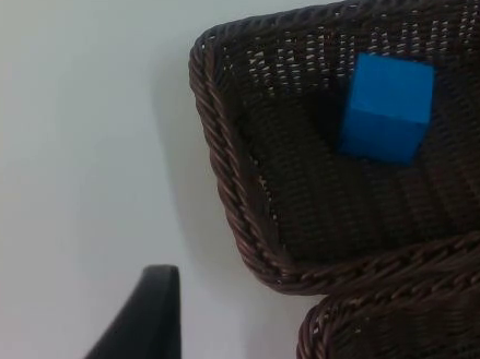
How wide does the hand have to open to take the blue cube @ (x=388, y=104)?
~50 millimeters.
